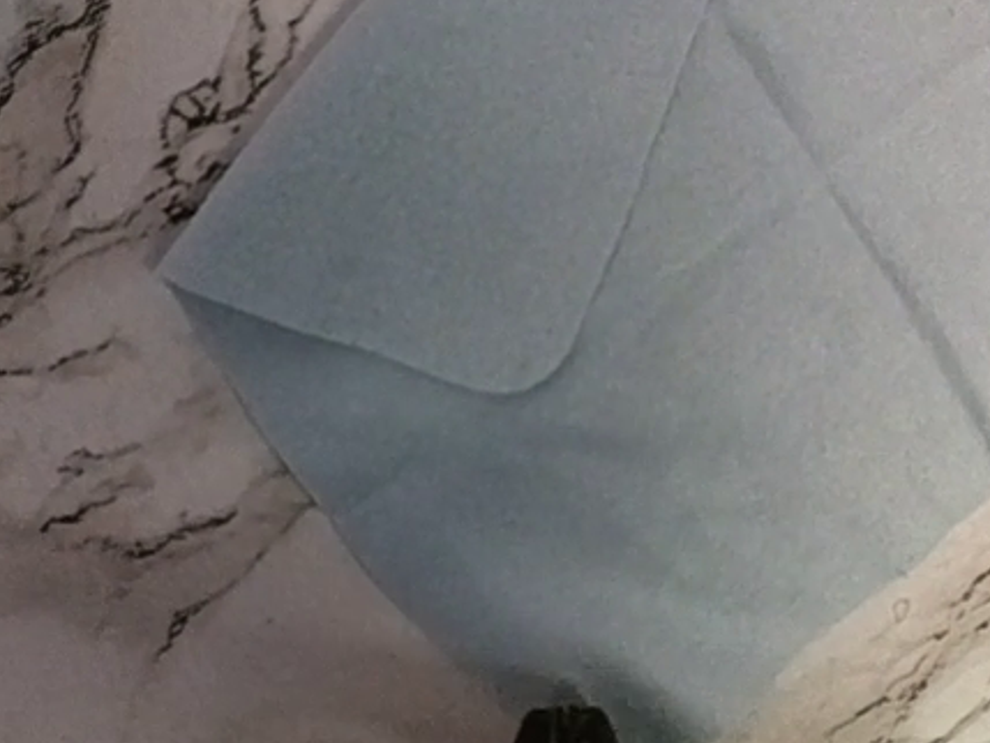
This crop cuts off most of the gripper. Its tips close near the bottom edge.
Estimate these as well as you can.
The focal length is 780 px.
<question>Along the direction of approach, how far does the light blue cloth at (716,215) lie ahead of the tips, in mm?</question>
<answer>26 millimeters from the fingertips.</answer>
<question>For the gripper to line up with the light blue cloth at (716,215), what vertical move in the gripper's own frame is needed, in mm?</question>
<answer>Move 62 millimeters up.</answer>
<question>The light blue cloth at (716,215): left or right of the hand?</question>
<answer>Going by the photo, right.</answer>
